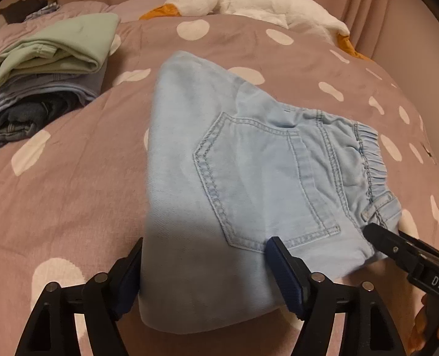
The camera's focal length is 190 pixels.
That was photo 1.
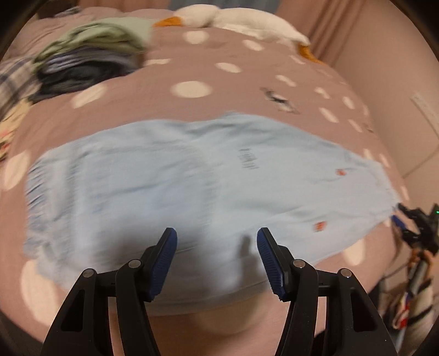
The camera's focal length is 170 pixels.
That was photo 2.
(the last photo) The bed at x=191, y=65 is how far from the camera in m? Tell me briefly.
Close to 0.288 m.
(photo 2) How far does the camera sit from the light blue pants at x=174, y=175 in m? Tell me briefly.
The depth is 0.144 m.
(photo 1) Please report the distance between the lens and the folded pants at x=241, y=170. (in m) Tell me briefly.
0.121 m.
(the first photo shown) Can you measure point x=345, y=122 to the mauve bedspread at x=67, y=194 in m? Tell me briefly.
0.263 m or so.
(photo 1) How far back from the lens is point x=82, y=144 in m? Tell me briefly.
It's roughly 0.144 m from the lens.
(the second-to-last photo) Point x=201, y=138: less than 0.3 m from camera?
yes
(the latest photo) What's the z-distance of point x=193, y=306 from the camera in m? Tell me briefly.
Approximately 0.099 m.
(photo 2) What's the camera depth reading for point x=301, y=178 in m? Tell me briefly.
That's 0.186 m.
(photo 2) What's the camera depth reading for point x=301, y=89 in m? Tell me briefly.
0.372 m or so.
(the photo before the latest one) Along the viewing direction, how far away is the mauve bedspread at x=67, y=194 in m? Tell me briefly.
Around 0.114 m.
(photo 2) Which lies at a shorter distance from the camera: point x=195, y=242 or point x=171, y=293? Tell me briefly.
Point x=171, y=293, by the look of it.
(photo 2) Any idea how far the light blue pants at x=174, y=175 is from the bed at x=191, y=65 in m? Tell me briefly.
Close to 0.288 m.
